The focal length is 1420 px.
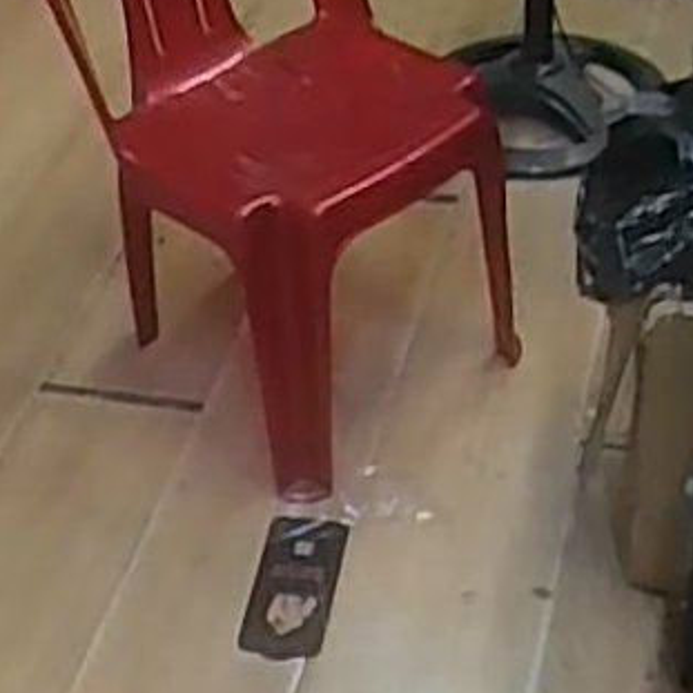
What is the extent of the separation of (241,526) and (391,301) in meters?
0.349

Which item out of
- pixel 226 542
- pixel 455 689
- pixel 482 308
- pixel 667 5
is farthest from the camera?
pixel 667 5

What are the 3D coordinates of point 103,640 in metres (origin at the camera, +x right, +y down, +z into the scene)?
(-0.211, 0.255, 1.225)

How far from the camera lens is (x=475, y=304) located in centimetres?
148.6

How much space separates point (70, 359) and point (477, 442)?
1.550 ft

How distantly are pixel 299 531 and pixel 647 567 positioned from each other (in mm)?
305

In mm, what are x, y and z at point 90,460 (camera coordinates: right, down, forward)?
(-248, 110, 1365)

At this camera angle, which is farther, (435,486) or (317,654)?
(435,486)

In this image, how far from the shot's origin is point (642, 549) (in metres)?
1.184

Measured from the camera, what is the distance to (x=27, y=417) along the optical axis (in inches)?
55.12

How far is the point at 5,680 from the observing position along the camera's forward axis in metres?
1.222

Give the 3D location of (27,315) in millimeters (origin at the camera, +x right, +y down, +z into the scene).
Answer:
(-353, -35, 1557)

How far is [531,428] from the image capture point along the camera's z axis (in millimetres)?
1355

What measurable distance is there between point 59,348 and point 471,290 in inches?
17.83

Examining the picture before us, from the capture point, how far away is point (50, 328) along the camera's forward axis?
1.549 meters

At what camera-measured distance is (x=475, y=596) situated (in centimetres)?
121.8

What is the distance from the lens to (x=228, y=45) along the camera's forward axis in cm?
134.5

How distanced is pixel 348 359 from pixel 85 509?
0.331 metres

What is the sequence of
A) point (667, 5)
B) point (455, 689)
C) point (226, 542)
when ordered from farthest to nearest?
1. point (667, 5)
2. point (226, 542)
3. point (455, 689)

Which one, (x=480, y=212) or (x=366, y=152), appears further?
(x=480, y=212)

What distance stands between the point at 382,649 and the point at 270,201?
378 mm

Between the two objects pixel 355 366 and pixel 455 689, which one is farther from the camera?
pixel 355 366

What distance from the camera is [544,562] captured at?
124.6 cm
